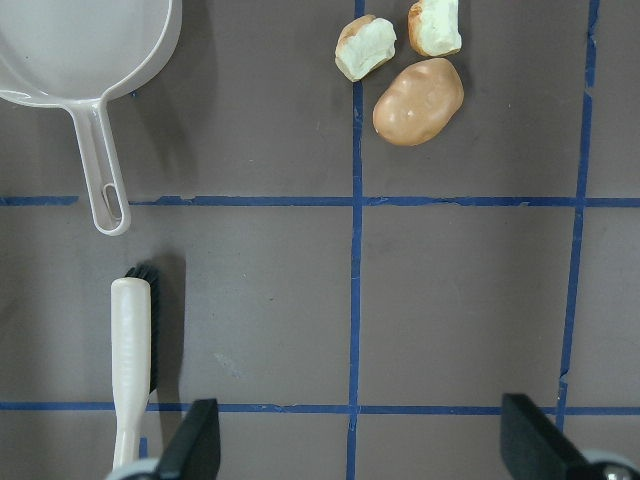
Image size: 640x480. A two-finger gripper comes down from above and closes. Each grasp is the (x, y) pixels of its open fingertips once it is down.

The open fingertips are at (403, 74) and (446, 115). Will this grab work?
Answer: No

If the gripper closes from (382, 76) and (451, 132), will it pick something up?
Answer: Yes

